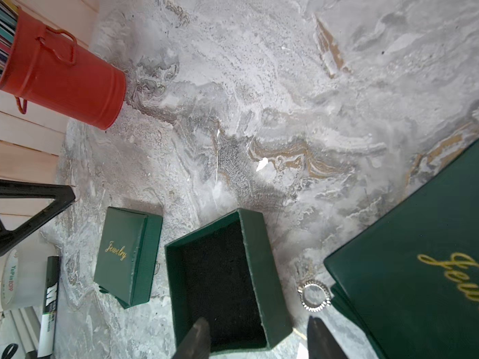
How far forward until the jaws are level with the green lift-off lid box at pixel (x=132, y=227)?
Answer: ~13.8cm
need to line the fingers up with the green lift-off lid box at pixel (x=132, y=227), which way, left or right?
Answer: left
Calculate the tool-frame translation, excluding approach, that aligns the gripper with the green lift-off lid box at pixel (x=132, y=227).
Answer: 13.5cm to the left, 4.1cm down
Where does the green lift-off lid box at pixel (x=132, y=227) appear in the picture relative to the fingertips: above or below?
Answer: above
